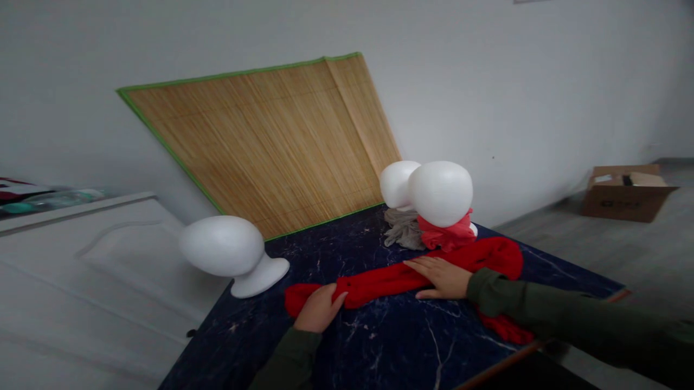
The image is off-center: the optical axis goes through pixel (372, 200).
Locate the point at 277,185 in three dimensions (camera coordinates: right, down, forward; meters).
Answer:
(-0.411, -0.086, 0.735)

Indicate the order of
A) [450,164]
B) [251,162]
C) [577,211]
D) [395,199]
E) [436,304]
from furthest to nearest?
[577,211] → [251,162] → [395,199] → [450,164] → [436,304]

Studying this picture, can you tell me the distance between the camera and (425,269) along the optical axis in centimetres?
35.4

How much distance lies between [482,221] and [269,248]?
6.735 ft

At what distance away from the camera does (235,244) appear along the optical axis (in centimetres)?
40.9

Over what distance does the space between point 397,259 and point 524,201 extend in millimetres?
2035

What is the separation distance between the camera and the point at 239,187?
27.58 inches

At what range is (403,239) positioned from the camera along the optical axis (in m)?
0.513

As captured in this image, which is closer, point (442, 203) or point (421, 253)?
point (442, 203)

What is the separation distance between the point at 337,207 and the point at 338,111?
0.554 metres

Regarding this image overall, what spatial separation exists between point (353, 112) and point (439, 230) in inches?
28.10

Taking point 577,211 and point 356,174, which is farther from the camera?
point 577,211

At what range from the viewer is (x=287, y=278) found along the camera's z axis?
513mm

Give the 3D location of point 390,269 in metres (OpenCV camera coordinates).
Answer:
(0.043, 0.222, 0.410)

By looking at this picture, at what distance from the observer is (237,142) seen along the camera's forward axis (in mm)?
654

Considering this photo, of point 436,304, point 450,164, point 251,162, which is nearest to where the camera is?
point 436,304

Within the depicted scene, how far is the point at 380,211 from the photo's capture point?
825 mm

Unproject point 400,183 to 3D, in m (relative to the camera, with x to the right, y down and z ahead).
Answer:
(0.095, -0.077, 0.580)

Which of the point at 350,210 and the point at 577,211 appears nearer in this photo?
the point at 350,210

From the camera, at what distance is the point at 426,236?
1.456 feet

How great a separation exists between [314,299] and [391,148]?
0.796 m

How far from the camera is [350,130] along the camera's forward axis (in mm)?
743

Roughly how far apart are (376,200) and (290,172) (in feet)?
1.443
